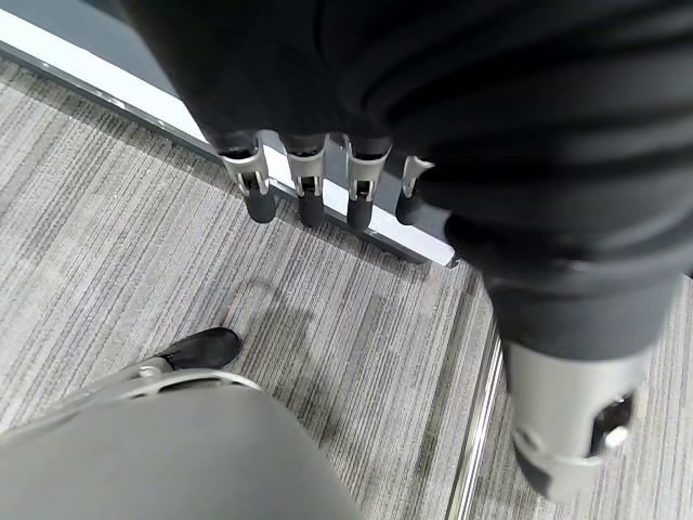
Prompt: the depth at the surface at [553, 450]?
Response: Looks like 2.9 inches.

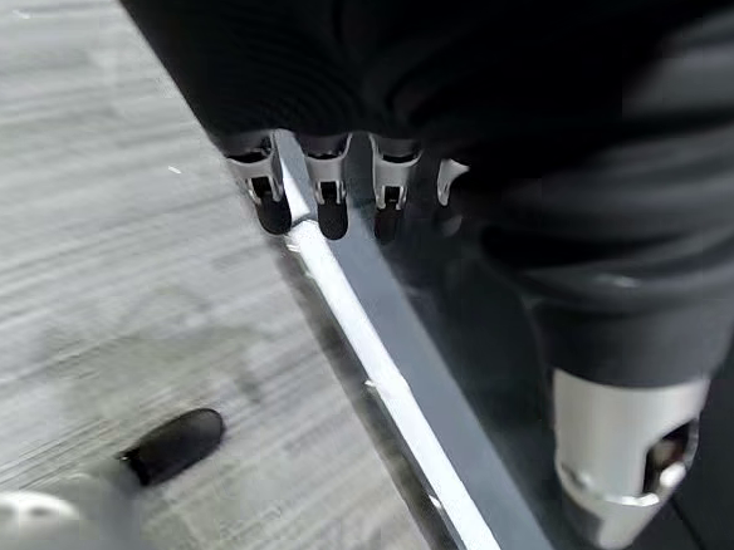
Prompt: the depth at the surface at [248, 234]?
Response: Looks like 26.2 inches.

